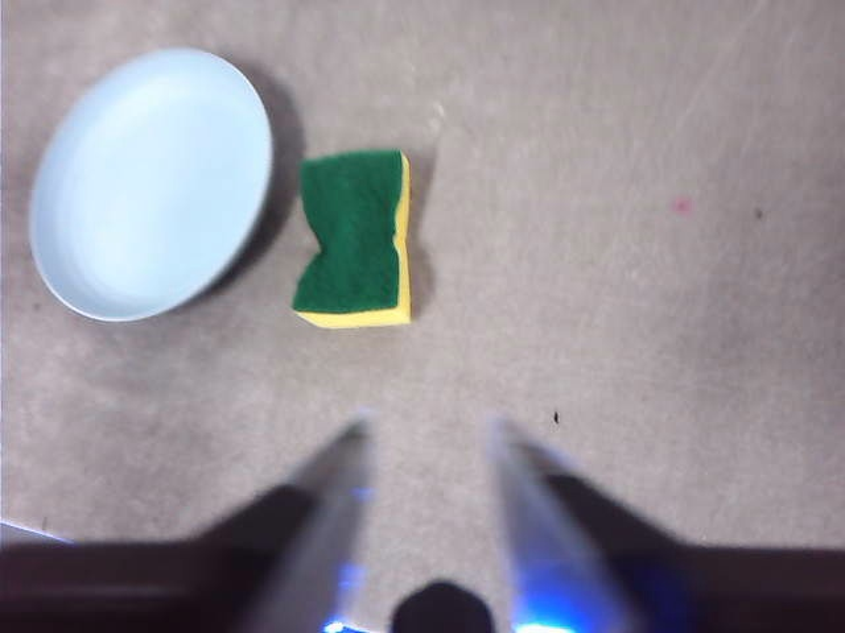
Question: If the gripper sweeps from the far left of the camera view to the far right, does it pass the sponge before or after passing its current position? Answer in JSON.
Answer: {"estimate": "before"}

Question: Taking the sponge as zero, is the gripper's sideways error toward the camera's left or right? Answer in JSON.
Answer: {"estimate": "right"}

